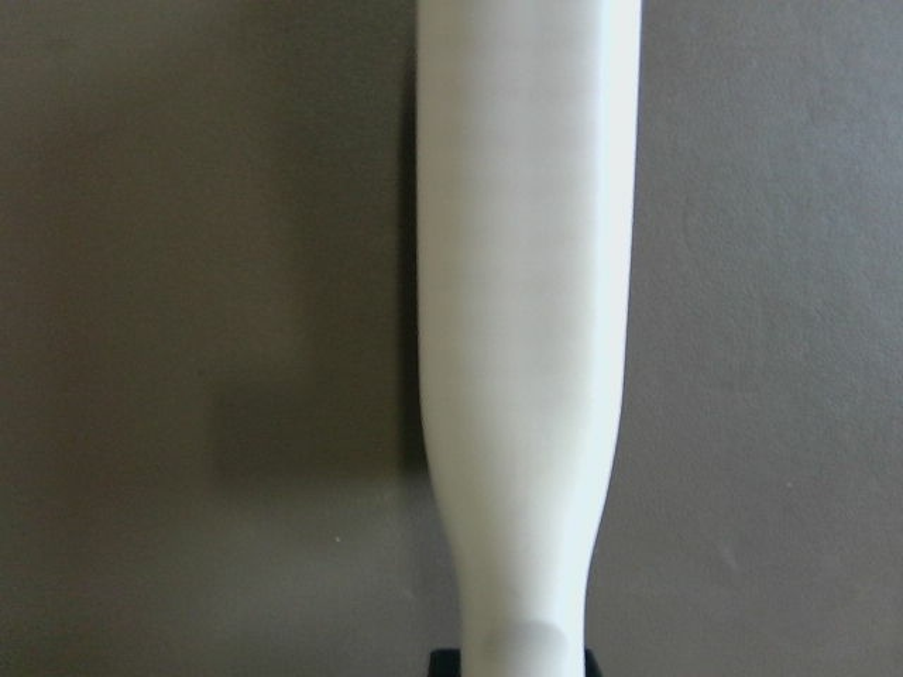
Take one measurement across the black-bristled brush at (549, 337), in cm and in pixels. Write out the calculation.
Real size ≈ 4.0 cm
Edges: (420, 335), (626, 339)
Apparent size = √((626 − 420)² + (339 − 335)²) = 206 px
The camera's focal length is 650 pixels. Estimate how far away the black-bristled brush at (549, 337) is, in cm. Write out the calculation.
Distance = focal length × real size ÷ apparent size = 650 × 4.0 ÷ 206 = 12.6 cm
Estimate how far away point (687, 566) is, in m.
0.19
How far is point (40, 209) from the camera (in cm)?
17.5
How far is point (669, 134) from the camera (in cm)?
17.5
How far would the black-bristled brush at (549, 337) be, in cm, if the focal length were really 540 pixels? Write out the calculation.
Distance = focal length × real size ÷ apparent size = 540 × 4.0 ÷ 206 = 10.5 cm
